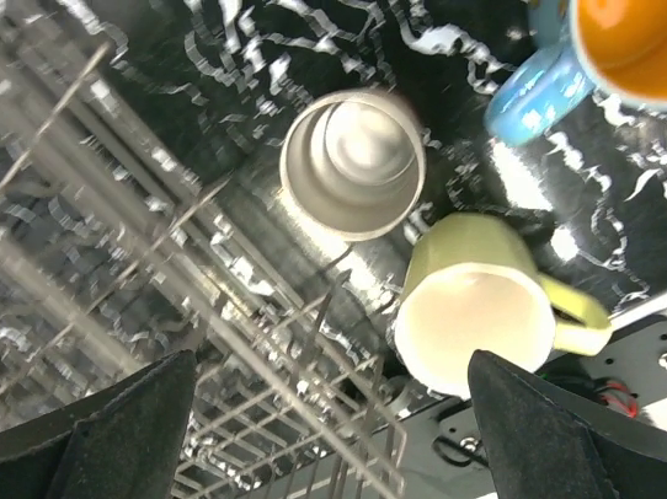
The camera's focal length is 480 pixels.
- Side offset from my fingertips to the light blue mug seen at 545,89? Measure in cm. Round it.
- Right: 9 cm
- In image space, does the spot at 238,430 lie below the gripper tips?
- Yes
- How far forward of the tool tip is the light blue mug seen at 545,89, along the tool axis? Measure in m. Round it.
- 0.12 m
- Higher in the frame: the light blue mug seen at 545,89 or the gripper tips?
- The light blue mug seen at 545,89
